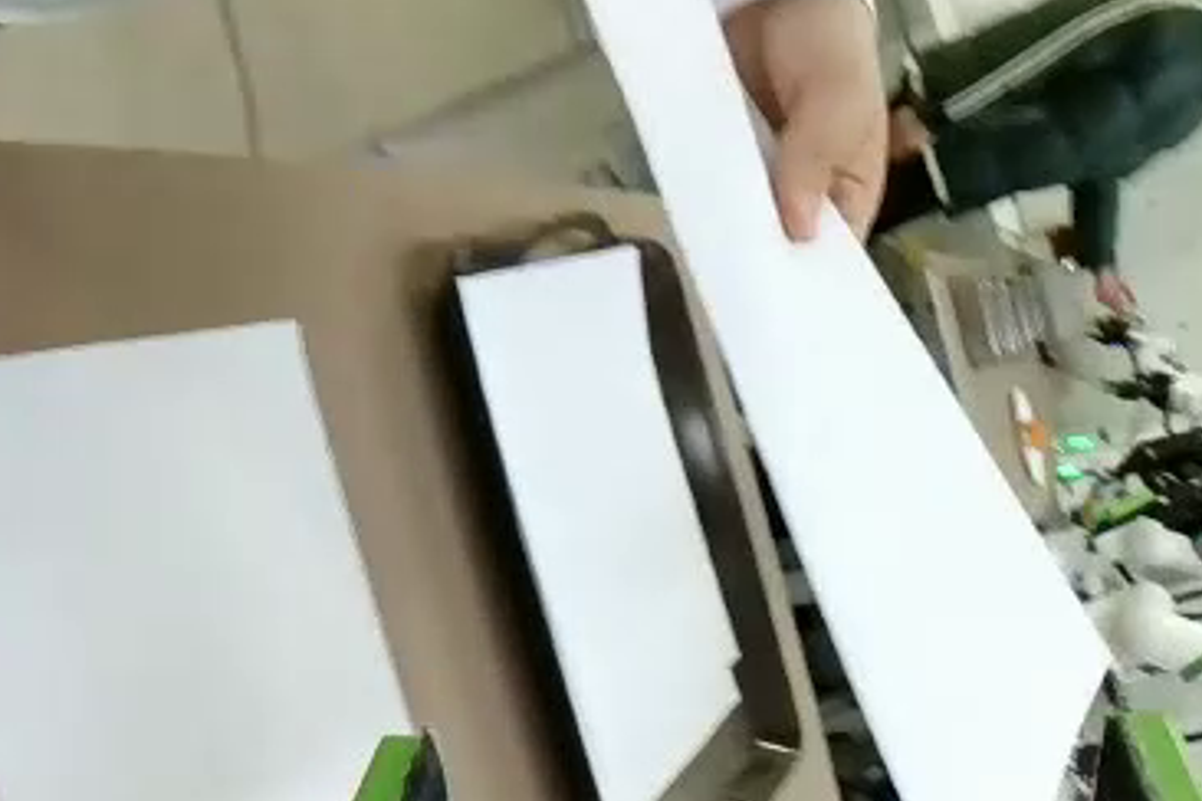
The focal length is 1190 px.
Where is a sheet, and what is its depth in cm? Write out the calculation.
Location: (559, 329)
Endpoints: (545, 264), (676, 779)
Apparent size = √((676 − 545)² + (779 − 264)²) = 531 px
Real size ≈ 31.9 cm
Depth = focal length × real size / apparent size = 1190 × 31.9 / 531 = 71.5 cm
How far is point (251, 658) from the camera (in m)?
0.422
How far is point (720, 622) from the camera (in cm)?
80.5
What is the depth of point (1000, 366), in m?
2.361
